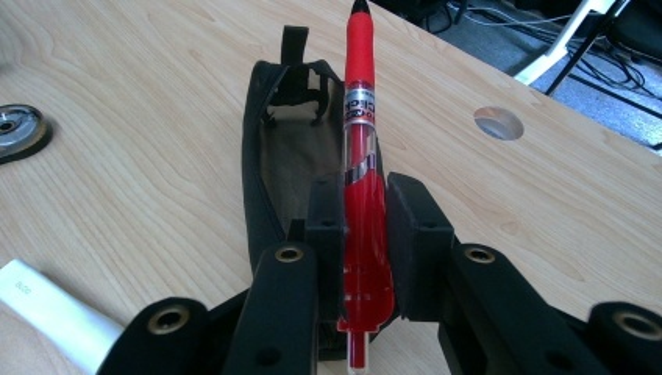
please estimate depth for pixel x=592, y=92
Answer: 143.9 centimetres
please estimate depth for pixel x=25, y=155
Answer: 25.6 centimetres
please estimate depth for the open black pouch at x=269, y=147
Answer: 28.2 centimetres
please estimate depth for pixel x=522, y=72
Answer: 142.4 centimetres
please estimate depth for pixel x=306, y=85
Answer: 27.7 centimetres
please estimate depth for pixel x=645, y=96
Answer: 145.9 centimetres
